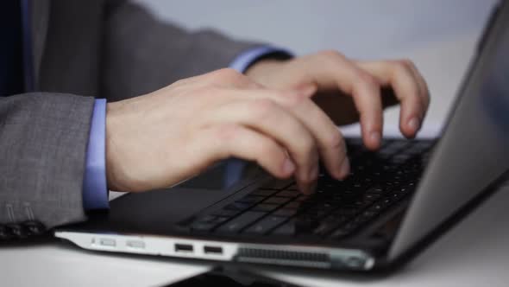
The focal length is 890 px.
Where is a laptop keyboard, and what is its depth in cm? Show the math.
Location: (328, 198)
Edge pixels: (191, 231), (424, 165)
Apparent span = √((424 − 191)² + (231 − 165)²) = 242 px
Actual span ≈ 19.0 cm
Depth = focal length × actual span ÷ apparent span = 890 × 19.0 ÷ 242 = 69.9 cm
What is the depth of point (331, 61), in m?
0.92
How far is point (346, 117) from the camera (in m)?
1.01
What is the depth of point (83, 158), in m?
0.69
